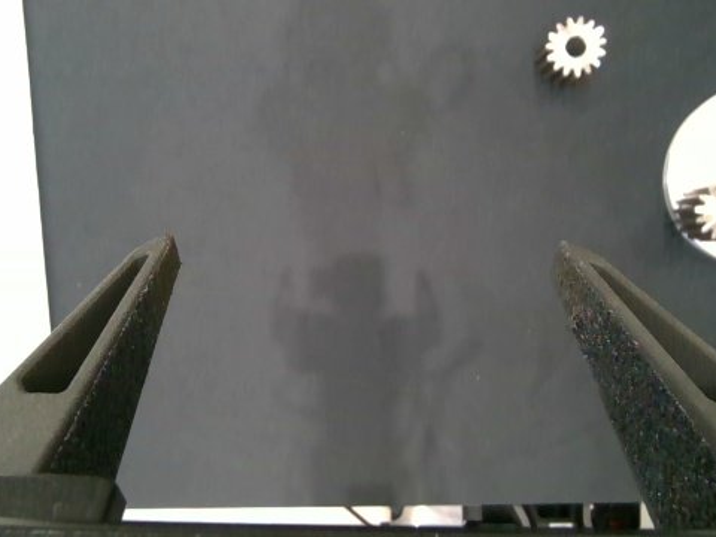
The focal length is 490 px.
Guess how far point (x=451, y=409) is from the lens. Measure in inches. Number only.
15.8
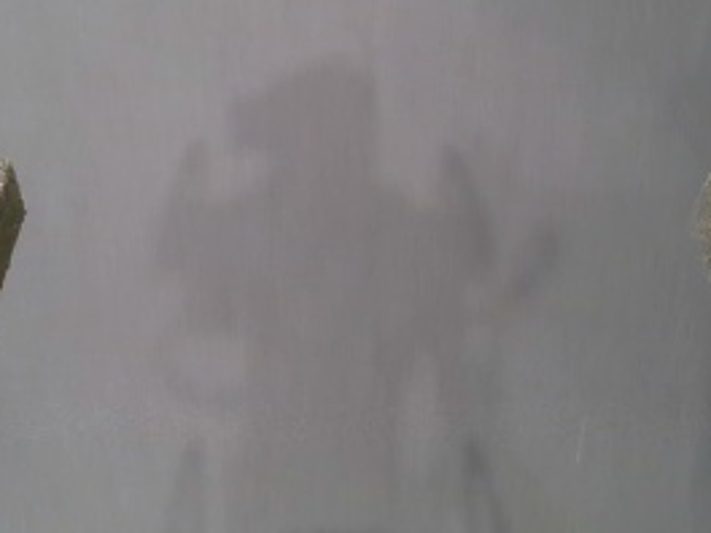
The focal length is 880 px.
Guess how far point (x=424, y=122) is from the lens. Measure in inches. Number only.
15.0
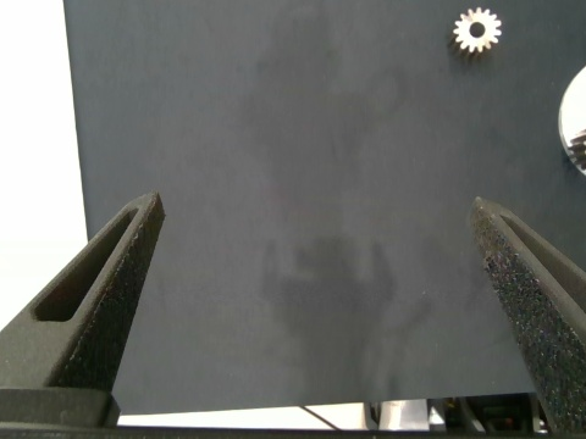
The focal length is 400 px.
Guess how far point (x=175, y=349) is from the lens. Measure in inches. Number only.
16.9
